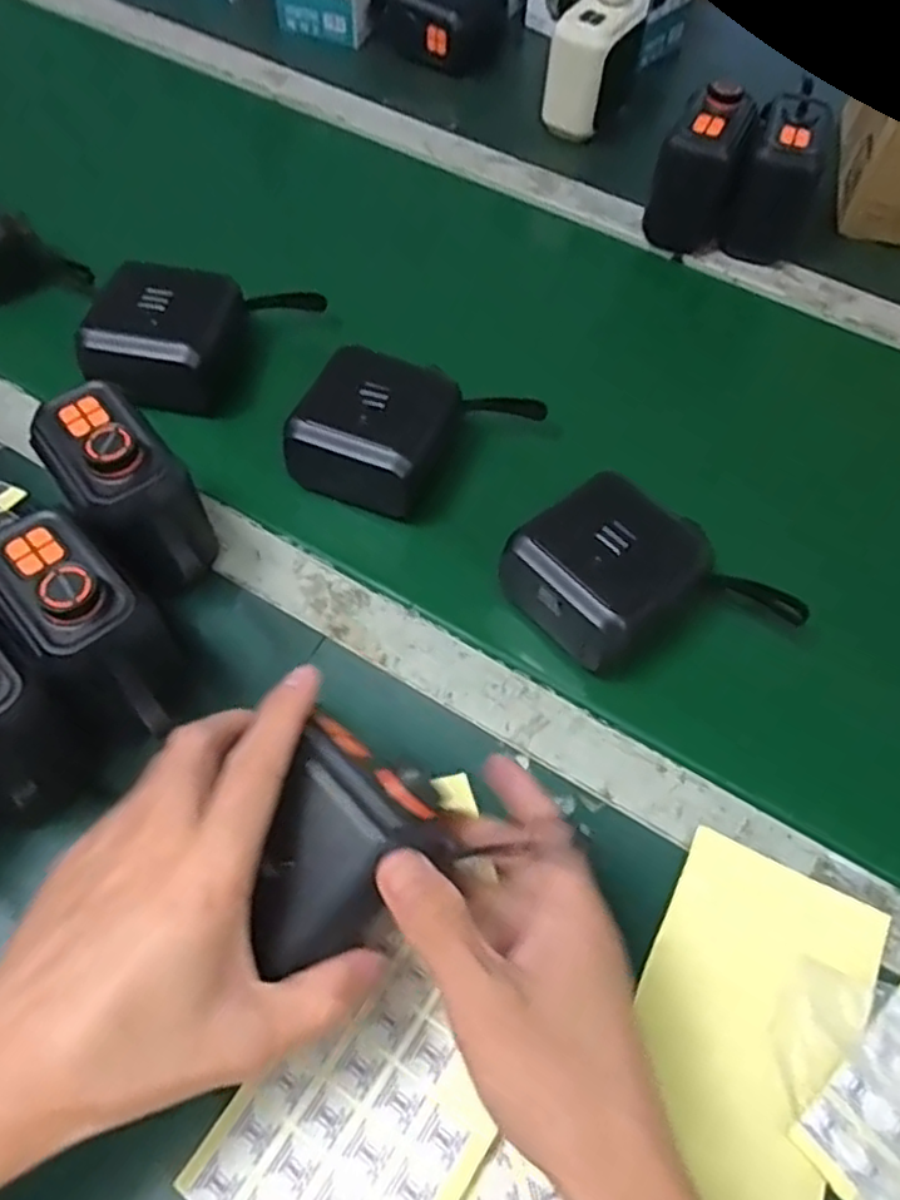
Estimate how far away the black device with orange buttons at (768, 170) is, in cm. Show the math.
Edge pixels: (813, 77), (749, 263)
Physical span ≈ 15.3 cm
Span in the image = sqrt((813 - 749)^2 + (263 - 77)^2) = 197 px
Focal length ≈ 810 px
Depth = focal length * physical span / span in the image = 810 * 15.3 / 197 = 62.9 cm
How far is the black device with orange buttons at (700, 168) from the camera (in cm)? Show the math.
Edge pixels: (726, 81), (668, 252)
Physical span ≈ 14.1 cm
Span in the image = sqrt((726 - 668)^2 + (252 - 81)^2) = 181 px
Depth = focal length * physical span / span in the image = 810 * 14.1 / 181 = 63.1 cm
